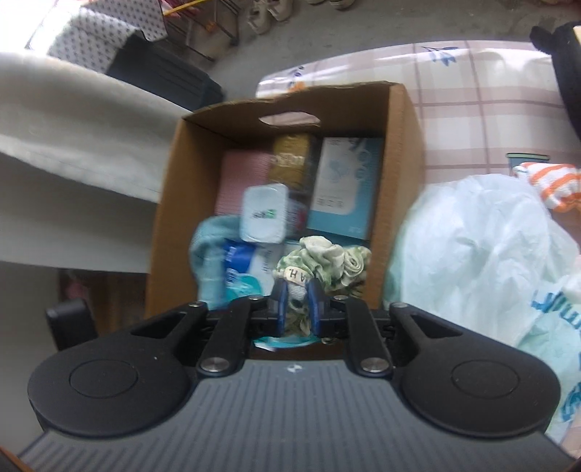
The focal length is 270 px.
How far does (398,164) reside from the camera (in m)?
0.169

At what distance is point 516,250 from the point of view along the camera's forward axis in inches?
4.48

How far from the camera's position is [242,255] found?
0.314m

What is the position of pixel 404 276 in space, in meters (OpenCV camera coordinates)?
(0.064, 0.031, 0.146)

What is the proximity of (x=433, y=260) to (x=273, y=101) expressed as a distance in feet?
0.684

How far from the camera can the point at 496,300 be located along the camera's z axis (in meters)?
0.112

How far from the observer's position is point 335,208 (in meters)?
0.285

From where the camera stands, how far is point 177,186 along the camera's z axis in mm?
326

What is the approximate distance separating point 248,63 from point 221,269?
1040mm

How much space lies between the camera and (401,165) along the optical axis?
0.566 feet

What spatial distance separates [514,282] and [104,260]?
2.676ft

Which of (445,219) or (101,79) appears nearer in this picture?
(445,219)

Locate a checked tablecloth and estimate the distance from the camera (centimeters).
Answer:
[472, 91], 22.9 centimeters

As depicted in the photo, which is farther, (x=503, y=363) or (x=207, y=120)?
(x=207, y=120)

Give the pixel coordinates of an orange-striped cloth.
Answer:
(552, 185)

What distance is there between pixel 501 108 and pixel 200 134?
1.233 feet

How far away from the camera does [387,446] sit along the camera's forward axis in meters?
0.032

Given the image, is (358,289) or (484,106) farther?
(484,106)

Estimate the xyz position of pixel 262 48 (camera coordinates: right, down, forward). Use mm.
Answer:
(-141, -766, 1009)

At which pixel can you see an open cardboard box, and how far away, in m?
(174, 203), 0.326 m
